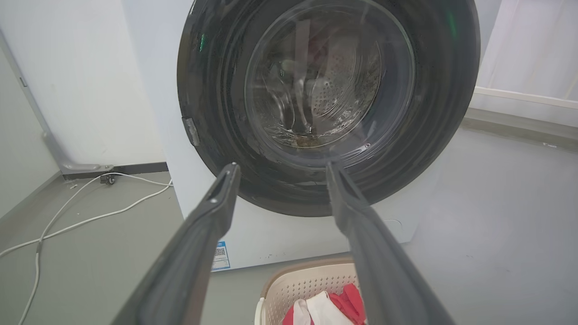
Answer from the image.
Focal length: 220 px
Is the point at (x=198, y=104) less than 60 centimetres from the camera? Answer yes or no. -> Yes.
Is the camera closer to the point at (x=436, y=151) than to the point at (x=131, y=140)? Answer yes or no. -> Yes.
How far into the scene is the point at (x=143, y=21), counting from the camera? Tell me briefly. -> It's about 30.0 centimetres away.
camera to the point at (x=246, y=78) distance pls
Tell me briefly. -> I'd say 36.5 centimetres.
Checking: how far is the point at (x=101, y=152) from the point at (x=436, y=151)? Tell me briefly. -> Roughly 128.5 centimetres.
